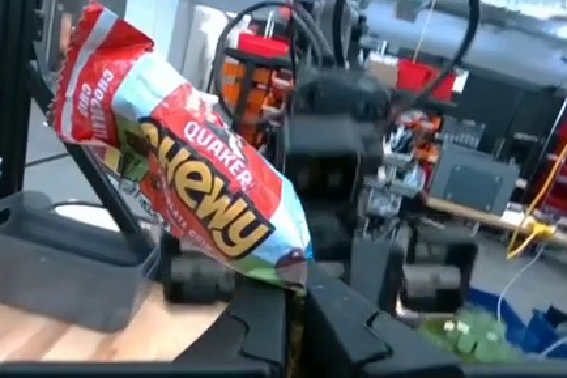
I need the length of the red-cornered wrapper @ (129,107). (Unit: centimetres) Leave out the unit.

6.7

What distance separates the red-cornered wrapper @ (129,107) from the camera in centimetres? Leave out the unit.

8.9

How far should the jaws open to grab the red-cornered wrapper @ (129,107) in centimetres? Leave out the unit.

2.6

